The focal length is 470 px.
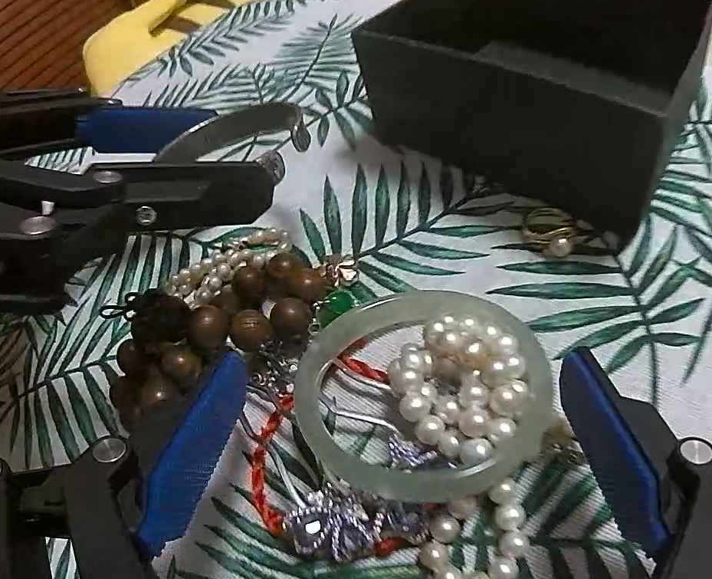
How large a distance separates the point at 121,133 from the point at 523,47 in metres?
0.220

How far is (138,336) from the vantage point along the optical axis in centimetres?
15.0

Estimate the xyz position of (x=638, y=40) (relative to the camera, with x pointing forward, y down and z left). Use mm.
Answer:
(188, -127, -146)

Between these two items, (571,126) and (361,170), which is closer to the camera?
(571,126)

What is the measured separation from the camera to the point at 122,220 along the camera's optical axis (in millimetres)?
102

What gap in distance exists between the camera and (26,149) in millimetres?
135

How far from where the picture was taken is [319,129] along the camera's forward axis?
0.230 metres

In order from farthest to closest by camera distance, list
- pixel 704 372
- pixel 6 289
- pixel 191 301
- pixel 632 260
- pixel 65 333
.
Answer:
pixel 65 333 > pixel 191 301 > pixel 632 260 > pixel 704 372 > pixel 6 289

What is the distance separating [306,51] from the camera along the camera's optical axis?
0.951 feet

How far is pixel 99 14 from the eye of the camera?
0.698 m

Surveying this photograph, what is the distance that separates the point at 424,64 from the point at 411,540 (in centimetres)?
15.6

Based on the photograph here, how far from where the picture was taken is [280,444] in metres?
0.142

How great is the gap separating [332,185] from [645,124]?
0.131m

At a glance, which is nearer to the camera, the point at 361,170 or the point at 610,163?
the point at 610,163

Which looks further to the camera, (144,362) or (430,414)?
(144,362)

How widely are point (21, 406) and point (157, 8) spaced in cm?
62.3

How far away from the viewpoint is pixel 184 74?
1.048ft

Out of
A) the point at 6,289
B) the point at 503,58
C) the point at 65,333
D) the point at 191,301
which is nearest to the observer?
the point at 6,289

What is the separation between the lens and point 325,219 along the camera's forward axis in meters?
0.192

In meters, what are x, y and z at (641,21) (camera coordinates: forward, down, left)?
(0.179, -0.134, -0.144)

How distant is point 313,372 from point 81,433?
0.346ft

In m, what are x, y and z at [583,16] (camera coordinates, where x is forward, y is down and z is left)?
(0.201, -0.145, -0.121)

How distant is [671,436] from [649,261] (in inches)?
3.65
